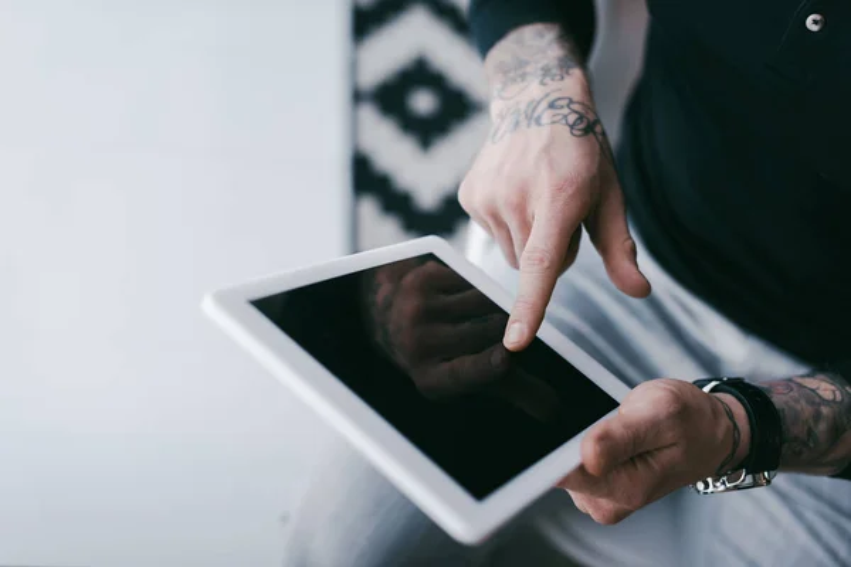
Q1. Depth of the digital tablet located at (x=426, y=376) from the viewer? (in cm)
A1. 56.3

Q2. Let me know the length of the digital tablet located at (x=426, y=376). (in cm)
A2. 24.6

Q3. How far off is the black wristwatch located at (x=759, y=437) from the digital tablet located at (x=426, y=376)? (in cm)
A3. 23.1

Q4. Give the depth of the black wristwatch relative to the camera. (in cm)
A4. 60.8

